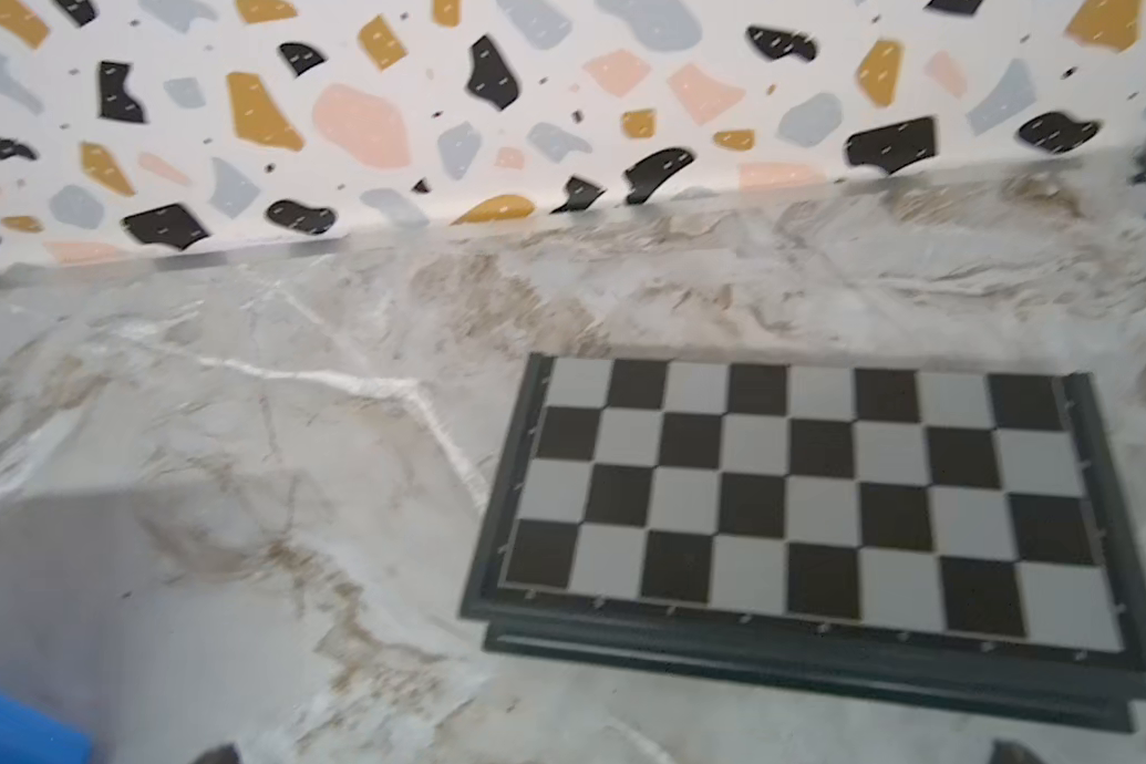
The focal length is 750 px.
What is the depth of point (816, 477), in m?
0.303
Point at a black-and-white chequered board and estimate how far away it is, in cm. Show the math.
Pixel: (891, 508)
Endpoints: (494, 500), (1131, 540)
Size in pixels = sqrt((1131 - 494)^2 + (540 - 500)^2) = 638 px
Physical size ≈ 24.2 cm
Distance = focal length * physical size / size in pixels = 750 * 24.2 / 638 = 28.4 cm
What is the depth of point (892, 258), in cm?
42.0
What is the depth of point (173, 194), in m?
0.509
